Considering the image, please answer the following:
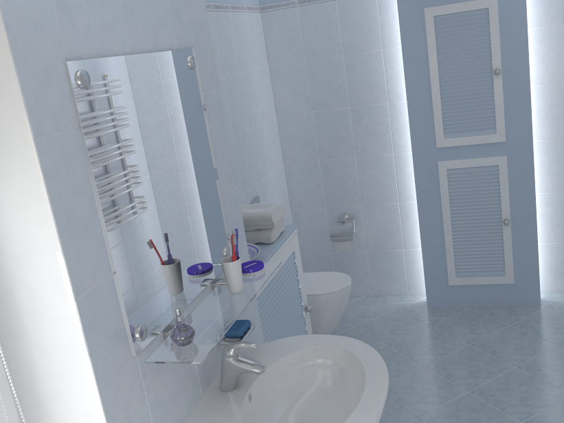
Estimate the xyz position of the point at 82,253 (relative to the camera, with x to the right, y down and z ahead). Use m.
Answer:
(-0.42, 0.09, 1.29)

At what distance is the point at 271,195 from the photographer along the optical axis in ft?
12.8

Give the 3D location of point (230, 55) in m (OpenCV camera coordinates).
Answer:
(-0.29, -0.87, 3.41)

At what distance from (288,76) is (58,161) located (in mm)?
2912

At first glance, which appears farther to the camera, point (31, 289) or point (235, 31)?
point (235, 31)

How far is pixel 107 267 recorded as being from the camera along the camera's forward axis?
137 cm

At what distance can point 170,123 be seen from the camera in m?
1.67

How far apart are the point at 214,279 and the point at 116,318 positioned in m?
0.52

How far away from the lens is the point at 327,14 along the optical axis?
3.81 meters

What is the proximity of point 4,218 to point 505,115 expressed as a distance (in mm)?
2954

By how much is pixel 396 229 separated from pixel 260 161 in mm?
1053

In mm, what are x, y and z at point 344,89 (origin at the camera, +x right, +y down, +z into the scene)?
(404, -787, 3909)

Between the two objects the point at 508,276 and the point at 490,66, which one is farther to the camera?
the point at 508,276

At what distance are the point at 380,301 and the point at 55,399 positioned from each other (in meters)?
3.06

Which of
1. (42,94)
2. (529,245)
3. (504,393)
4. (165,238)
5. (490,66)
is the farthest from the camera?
(529,245)

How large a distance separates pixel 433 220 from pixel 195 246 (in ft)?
7.71

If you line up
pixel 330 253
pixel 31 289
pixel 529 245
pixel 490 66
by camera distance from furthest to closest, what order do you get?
pixel 330 253, pixel 529 245, pixel 490 66, pixel 31 289

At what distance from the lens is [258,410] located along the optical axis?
1.79 meters

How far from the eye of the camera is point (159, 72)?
1.63 metres

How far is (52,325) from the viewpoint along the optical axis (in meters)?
1.30

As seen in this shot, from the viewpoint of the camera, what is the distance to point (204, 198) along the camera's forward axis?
6.03ft

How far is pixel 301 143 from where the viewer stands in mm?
4106
